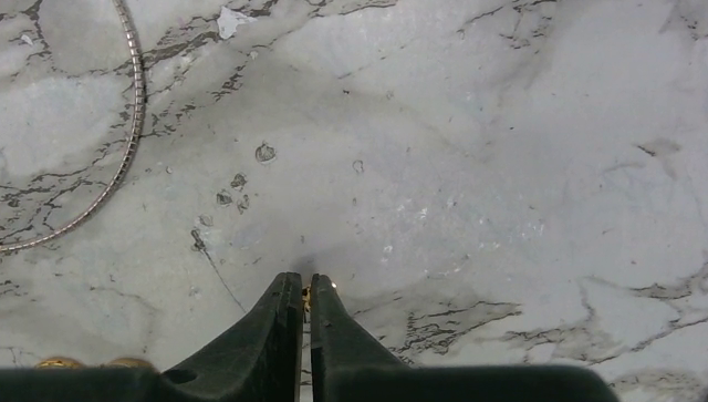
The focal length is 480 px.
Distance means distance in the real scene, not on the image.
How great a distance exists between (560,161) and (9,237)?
6.85 inches

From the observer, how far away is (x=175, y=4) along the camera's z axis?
0.131 metres

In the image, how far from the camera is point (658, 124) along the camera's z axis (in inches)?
6.13

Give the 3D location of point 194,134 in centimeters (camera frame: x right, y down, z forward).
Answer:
(-4.7, -2.0, 14.0)

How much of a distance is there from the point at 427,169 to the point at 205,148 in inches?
2.67

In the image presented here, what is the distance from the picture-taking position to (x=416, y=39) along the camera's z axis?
0.141 m

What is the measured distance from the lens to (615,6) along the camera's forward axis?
0.475 ft

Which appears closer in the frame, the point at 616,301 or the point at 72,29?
the point at 72,29

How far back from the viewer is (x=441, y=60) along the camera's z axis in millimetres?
143

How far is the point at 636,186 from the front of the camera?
0.161 metres

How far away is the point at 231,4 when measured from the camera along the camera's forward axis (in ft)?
0.434

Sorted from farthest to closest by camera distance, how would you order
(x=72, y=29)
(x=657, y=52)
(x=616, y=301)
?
(x=616, y=301)
(x=657, y=52)
(x=72, y=29)

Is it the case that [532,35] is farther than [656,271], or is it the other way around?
[656,271]

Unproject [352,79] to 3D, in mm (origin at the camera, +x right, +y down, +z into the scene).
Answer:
(-1, -35, 141)

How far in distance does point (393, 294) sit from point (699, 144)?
0.108 meters

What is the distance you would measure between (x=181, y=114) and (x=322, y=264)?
63 mm

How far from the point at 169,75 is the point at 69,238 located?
60 mm

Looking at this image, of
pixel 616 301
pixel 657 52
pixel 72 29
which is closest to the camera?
pixel 72 29

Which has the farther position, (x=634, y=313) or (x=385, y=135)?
(x=634, y=313)

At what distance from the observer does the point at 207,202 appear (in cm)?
14.6

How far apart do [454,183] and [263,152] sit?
60 mm

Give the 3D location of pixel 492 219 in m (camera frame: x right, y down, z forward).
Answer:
(0.044, 0.006, 0.158)

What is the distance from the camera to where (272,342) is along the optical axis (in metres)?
0.090
